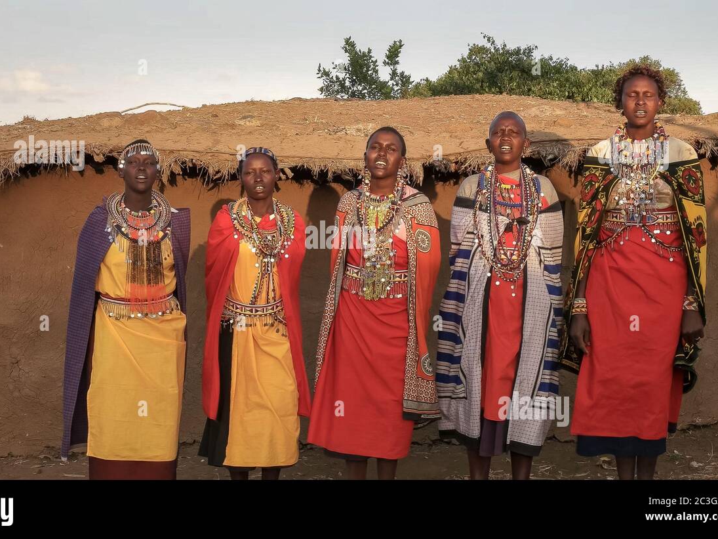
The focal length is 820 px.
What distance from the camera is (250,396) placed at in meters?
4.80

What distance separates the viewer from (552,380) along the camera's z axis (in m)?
4.76

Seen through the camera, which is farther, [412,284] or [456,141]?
[456,141]

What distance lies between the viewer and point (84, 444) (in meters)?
4.82

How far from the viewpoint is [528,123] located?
730cm

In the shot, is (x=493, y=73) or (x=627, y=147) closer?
(x=627, y=147)

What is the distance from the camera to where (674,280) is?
467 cm

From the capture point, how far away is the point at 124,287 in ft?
15.2

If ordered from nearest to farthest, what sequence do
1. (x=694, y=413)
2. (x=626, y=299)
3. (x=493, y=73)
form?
(x=626, y=299)
(x=694, y=413)
(x=493, y=73)

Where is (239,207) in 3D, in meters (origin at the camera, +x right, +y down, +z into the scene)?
(-0.72, -0.38, 4.97)

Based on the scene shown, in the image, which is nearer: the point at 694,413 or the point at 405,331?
the point at 405,331

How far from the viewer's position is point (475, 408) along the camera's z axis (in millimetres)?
4735

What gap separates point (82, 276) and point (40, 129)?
10.5 feet

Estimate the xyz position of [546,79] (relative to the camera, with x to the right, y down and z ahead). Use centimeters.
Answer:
(394, -400, 1738)

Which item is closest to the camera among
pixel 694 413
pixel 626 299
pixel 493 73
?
pixel 626 299

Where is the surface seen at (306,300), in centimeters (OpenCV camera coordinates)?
(-42, 25, 662)

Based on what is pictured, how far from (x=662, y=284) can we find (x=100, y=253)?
3.18m

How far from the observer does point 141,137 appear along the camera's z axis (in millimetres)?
6517

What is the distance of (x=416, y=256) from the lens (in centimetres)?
486

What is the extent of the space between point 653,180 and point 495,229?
3.05 ft

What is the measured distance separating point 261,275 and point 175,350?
66cm

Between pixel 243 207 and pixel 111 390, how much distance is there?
132cm

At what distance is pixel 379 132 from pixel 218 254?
120 centimetres
